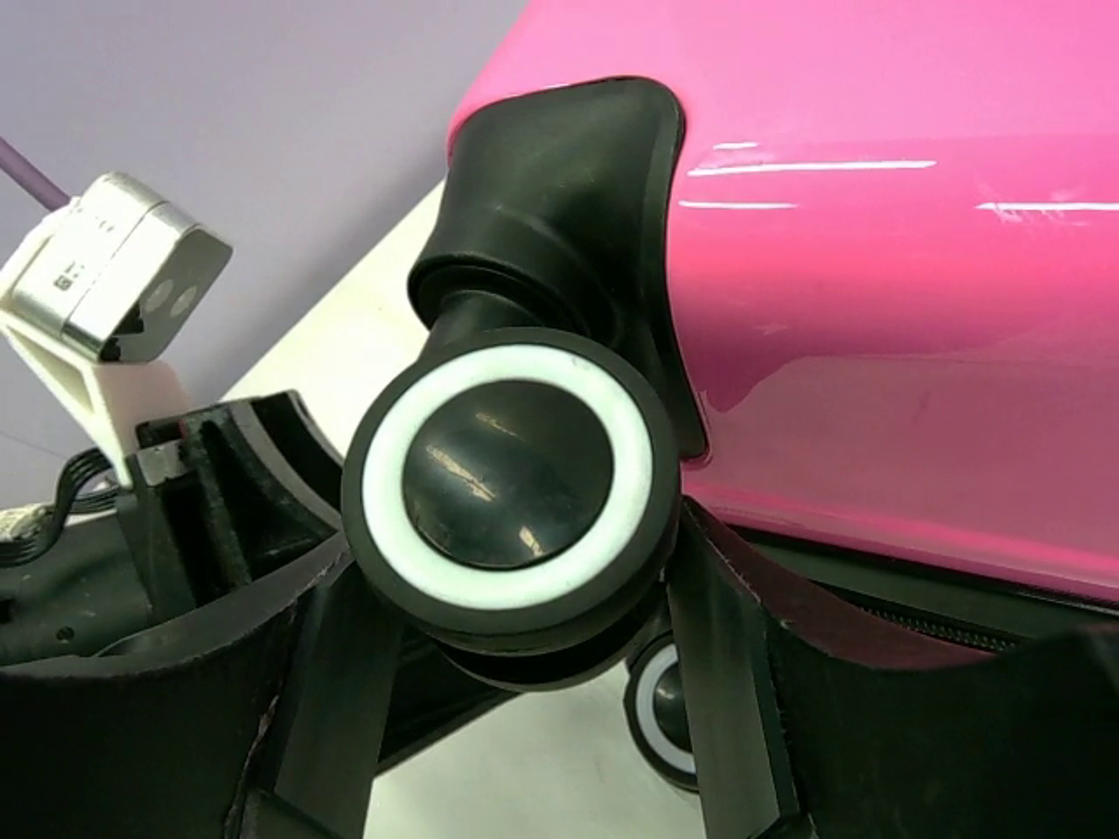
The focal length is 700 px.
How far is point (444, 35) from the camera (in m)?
0.58
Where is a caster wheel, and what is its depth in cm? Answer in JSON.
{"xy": [507, 472], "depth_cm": 10.0}
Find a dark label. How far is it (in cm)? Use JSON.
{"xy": [70, 277], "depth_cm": 17.8}
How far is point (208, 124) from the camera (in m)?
0.51
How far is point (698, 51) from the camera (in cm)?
14.9
